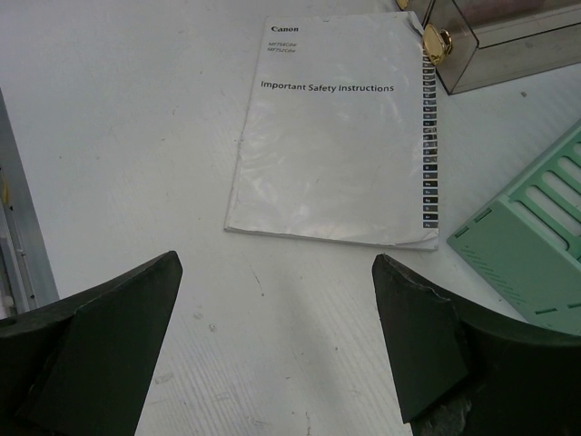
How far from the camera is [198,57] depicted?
0.388m

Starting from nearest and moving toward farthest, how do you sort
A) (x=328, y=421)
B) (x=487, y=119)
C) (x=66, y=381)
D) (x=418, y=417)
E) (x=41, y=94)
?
(x=66, y=381) < (x=418, y=417) < (x=328, y=421) < (x=487, y=119) < (x=41, y=94)

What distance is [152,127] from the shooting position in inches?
14.07

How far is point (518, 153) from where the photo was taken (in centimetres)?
33.6

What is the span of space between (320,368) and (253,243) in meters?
0.115

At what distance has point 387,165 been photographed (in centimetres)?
32.1

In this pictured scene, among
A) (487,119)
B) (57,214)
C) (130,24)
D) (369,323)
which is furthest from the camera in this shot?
(130,24)

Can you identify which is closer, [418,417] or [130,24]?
[418,417]

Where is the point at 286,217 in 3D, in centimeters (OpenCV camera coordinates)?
(-0.4, -0.5, 31.2)

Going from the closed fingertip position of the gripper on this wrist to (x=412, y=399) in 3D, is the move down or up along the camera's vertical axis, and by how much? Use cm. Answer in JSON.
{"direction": "down", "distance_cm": 3.5}

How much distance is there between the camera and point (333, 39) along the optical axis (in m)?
0.380

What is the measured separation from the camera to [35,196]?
1.097ft

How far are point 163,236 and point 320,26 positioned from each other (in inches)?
11.03

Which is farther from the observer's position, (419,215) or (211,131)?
(211,131)

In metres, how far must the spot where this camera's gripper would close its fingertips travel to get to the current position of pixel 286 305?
0.150

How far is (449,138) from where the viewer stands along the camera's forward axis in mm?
344

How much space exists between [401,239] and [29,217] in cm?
33.8

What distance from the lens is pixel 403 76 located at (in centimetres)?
35.1

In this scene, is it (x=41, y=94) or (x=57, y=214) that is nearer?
(x=57, y=214)

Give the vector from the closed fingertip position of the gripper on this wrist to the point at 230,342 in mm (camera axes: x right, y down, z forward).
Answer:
(-42, 78, 132)

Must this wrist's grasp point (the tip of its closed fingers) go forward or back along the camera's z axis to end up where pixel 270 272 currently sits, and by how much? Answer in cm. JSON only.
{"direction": "forward", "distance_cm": 15.1}

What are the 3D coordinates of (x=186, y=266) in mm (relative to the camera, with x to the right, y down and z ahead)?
(-89, 37, 305)

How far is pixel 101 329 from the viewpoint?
0.292 ft

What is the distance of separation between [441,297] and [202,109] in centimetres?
32.7

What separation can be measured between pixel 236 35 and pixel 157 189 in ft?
0.660

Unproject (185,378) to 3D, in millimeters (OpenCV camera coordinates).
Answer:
(-81, 120, 274)

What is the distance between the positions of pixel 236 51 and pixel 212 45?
0.029 m
